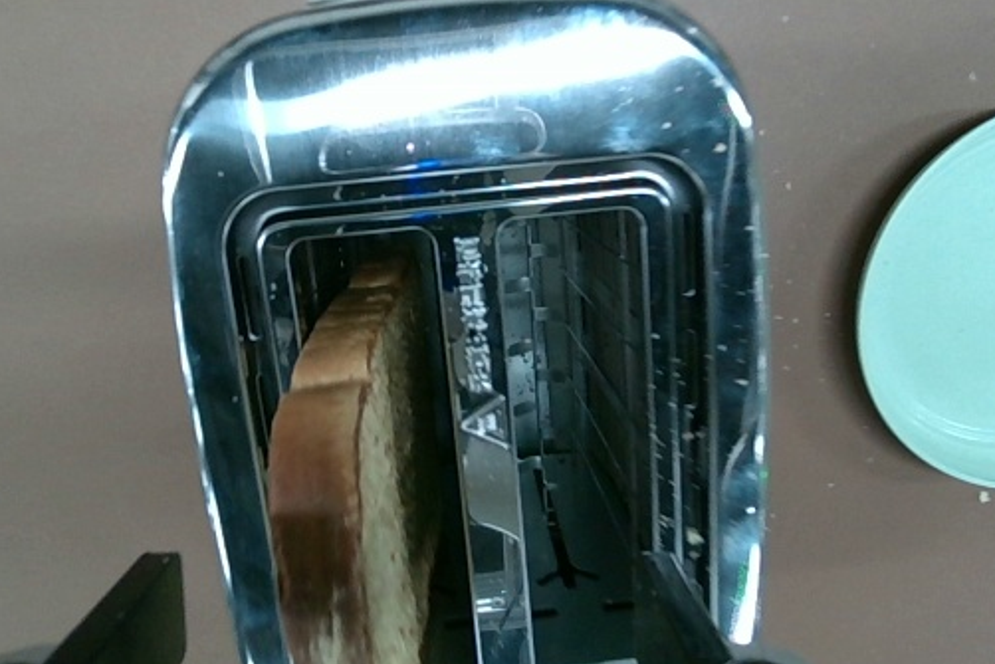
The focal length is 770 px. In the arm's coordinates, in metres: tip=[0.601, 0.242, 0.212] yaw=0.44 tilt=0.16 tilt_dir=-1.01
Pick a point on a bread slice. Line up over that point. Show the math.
Bread slice: at (355, 512)
Spot straight below the gripper: (419, 451)
Offset right in the picture ~ -0.011 m
Offset up in the picture ~ 0.016 m, after correcting for the viewing angle (in raw pixels, the point is below the landing spot)
Picture right, in the arm's axes = (cos(yaw), sin(yaw)) = (cos(0.44), sin(0.44)) = (0.905, 0.426)
Picture up, in the arm's axes = (-sin(yaw), cos(yaw)) = (-0.426, 0.905)
Move = offset right * picture right + offset up * picture up = -0.011 * (0.905, 0.426) + 0.016 * (-0.426, 0.905) = (-0.017, 0.010) m
New position = tip + move = (0.601, 0.242) + (-0.017, 0.010) = (0.584, 0.252) m
Distance to move = sqrt((-0.017)**2 + 0.010**2) = 0.01972 m
Lined up already (within 0.02 m)? 0.01972 < 0.02, so yes
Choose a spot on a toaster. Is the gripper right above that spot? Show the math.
Toaster: at (544, 139)
Spot straight below the gripper: (419, 451)
Offset right in the picture ~ 0.033 m
Offset up in the picture ~ 0.087 m
Picture right, in the arm's axes = (cos(yaw), sin(yaw)) = (cos(0.44), sin(0.44)) = (0.905, 0.426)
Picture up, in the arm's axes = (-sin(yaw), cos(yaw)) = (-0.426, 0.905)
Move = offset right * picture right + offset up * picture up = 0.033 * (0.905, 0.426) + 0.087 * (-0.426, 0.905) = (-0.007, 0.093) m
New position = tip + move = (0.601, 0.242) + (-0.007, 0.093) = (0.594, 0.335) m
Distance to move = sqrt((-0.007)**2 + 0.093**2) = 0.093 m
Lined up (within 0.02 m)? 0.093 >= 0.02, so no
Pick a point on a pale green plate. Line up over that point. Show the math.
Pale green plate: at (976, 278)
Spot straight below the gripper: (419, 451)
Offset right in the picture ~ 0.274 m
Offset up in the picture ~ 0.002 m
Picture right, in the arm's axes = (cos(yaw), sin(yaw)) = (cos(0.44), sin(0.44)) = (0.905, 0.426)
Picture up, in the arm's axes = (-sin(yaw), cos(yaw)) = (-0.426, 0.905)
Move = offset right * picture right + offset up * picture up = 0.274 * (0.905, 0.426) + 0.002 * (-0.426, 0.905) = (0.247, 0.119) m
New position = tip + move = (0.601, 0.242) + (0.247, 0.119) = (0.848, 0.361) m
Distance to move = sqrt(0.247**2 + 0.119**2) = 0.274 m
Lined up already (within 0.02 m)? 0.274 >= 0.02, so no
